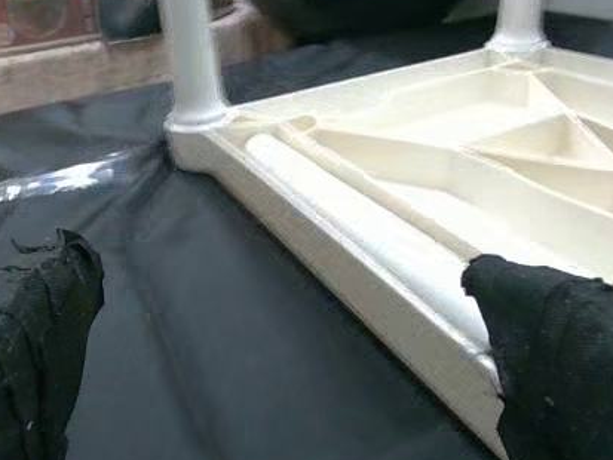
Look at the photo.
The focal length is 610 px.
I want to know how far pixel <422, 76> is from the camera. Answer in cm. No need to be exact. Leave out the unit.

54

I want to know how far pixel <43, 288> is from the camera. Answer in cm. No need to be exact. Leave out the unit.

8

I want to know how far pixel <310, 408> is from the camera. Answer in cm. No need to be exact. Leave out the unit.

25

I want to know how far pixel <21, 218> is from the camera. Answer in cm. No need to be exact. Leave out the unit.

41

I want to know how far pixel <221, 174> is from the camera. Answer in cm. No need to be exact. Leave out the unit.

44

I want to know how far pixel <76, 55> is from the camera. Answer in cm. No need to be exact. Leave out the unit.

88

